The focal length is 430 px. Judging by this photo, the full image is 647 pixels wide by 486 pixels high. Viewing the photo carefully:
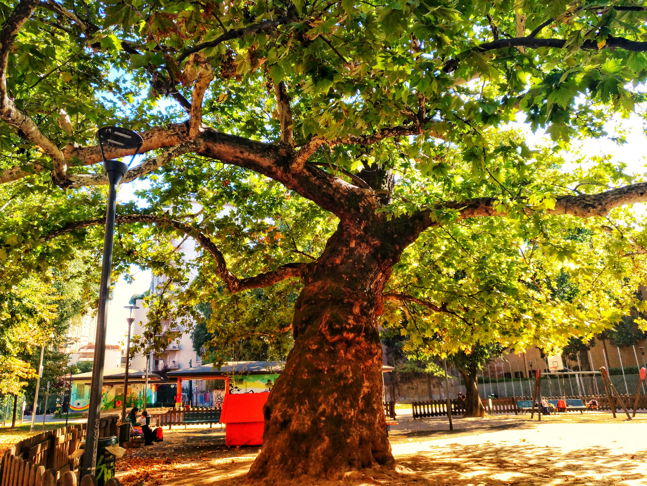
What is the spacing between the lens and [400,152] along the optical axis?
32.8ft

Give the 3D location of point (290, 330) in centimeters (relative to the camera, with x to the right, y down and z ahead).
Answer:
(-123, 321, 1588)

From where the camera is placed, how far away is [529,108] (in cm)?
431

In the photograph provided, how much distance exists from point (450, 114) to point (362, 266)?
341 cm

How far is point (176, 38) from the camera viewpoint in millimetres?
5457

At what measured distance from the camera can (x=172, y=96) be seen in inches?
299

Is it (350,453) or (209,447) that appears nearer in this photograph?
(350,453)

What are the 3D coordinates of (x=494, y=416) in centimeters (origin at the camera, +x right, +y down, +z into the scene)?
(919, 931, 2323)

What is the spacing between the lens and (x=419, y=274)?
35.9 ft

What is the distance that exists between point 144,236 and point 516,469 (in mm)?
10897

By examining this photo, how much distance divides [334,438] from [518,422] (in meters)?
14.9

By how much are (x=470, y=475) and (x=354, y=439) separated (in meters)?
1.98

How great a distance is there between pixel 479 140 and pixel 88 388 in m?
44.0

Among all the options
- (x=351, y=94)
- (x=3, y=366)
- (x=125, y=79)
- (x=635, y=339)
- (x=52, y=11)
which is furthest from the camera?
(x=635, y=339)

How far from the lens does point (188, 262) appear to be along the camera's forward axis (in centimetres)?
1326

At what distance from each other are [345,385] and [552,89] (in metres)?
5.08

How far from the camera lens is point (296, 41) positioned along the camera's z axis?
493cm

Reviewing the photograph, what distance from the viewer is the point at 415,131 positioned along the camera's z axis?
735 centimetres

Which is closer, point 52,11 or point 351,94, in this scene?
point 351,94

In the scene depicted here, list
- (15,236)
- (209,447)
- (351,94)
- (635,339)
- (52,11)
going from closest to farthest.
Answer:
(351,94) < (52,11) < (15,236) < (209,447) < (635,339)

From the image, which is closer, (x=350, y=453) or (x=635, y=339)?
(x=350, y=453)

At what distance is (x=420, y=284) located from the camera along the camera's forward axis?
35.2 ft

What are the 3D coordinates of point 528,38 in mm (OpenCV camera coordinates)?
(2154, -2150, 4539)
